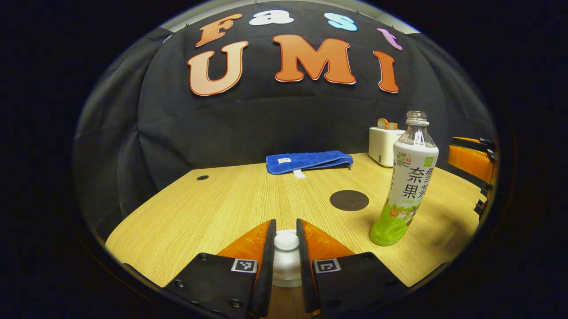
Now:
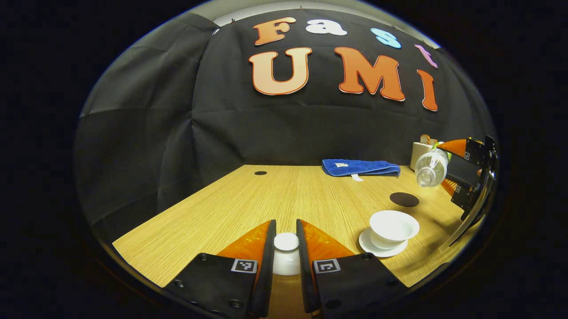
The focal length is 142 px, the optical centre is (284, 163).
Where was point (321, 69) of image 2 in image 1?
[256, 61]
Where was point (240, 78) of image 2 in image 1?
[180, 83]
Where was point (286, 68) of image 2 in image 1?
[221, 65]
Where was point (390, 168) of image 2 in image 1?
[339, 159]
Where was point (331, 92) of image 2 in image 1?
[268, 83]
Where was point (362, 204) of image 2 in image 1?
[291, 209]
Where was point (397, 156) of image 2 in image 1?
[352, 144]
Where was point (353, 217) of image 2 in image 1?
hidden
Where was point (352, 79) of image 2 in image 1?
[290, 66]
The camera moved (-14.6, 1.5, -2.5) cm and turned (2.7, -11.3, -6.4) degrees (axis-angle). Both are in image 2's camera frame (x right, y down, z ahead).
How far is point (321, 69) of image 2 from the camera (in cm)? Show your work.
Match in image 1: (256, 61)
Lens distortion: too large to triangulate
Depth: about 52.2 cm
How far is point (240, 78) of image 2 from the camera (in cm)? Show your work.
Match in image 1: (180, 83)
Lens distortion: too large to triangulate
Depth: about 59.0 cm
